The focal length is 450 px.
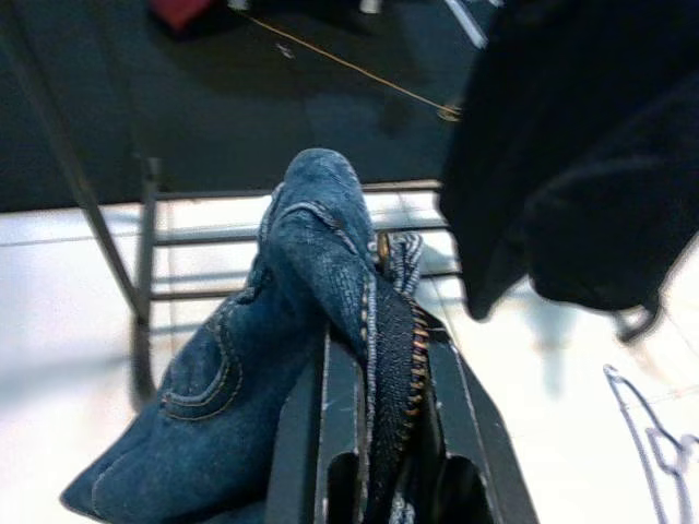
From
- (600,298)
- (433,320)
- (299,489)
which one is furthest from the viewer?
(600,298)

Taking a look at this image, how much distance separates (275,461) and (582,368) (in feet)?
3.221

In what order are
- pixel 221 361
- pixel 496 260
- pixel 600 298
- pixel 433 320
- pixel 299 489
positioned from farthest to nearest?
pixel 496 260 → pixel 600 298 → pixel 221 361 → pixel 433 320 → pixel 299 489

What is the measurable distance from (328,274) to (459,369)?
3.0 cm

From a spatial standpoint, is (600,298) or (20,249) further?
(20,249)

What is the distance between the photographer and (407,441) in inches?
2.90

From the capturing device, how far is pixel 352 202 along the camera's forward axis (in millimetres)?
113

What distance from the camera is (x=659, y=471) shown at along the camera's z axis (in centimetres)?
82.0

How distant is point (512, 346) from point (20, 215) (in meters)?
1.011

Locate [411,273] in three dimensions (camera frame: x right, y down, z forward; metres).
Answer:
(0.012, 0.003, 0.098)

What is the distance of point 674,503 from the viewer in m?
0.793

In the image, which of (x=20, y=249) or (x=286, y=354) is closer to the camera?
(x=286, y=354)

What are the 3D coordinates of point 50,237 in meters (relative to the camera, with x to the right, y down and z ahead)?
(-0.583, -0.041, 0.854)

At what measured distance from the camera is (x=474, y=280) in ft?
2.074

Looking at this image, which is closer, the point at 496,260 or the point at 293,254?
the point at 293,254

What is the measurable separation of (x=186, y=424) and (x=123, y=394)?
2.306ft

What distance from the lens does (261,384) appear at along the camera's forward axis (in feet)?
0.378

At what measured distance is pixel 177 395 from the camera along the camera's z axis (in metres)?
0.125

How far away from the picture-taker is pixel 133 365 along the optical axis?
66.2cm

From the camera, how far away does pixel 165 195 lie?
860 mm

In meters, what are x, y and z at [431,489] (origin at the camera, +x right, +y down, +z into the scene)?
(0.012, 0.036, 0.070)

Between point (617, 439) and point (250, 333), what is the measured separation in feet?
3.102
